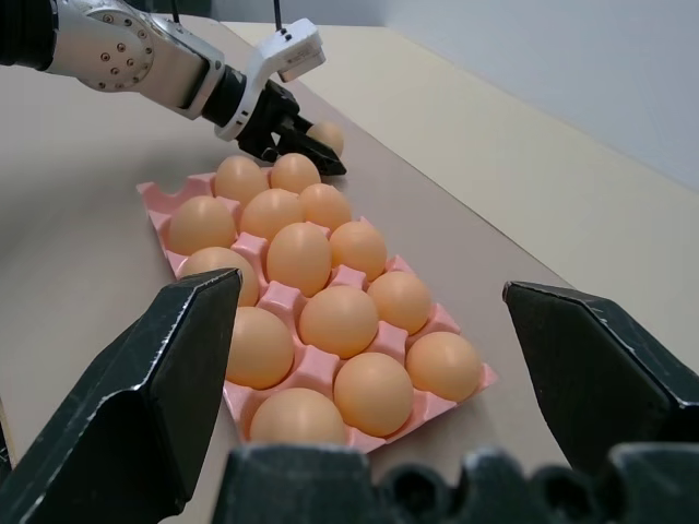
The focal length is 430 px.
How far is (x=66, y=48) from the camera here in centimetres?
26.4

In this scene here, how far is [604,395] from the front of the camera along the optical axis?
6.8cm

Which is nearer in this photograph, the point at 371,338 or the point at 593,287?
the point at 371,338

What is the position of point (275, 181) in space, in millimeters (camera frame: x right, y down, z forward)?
(-54, -62, 338)

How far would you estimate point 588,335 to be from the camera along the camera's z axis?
0.071 metres

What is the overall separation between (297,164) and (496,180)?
10.00 inches

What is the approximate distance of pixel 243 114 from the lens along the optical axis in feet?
1.133

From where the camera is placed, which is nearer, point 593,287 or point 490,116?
point 593,287

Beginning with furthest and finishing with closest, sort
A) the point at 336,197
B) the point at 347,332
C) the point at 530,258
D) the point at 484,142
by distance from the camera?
the point at 484,142 → the point at 530,258 → the point at 336,197 → the point at 347,332

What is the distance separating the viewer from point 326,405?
0.189 metres

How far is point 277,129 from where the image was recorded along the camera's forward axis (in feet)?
1.212

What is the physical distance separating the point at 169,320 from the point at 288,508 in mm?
36

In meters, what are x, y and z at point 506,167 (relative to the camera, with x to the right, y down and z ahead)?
(0.197, -0.113, 0.519)

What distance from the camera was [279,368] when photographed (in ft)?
0.689

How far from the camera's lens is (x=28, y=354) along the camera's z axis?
223mm

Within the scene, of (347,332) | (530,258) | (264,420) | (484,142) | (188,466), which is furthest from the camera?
(484,142)

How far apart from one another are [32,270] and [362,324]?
0.209 meters

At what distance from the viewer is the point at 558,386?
0.263 feet

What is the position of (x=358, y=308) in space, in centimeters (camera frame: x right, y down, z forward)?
(0.8, 2.6, 23.0)

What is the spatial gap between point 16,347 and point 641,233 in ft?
1.828

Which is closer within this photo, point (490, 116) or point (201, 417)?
point (201, 417)

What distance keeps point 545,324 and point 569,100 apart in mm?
673

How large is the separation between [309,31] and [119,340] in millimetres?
334
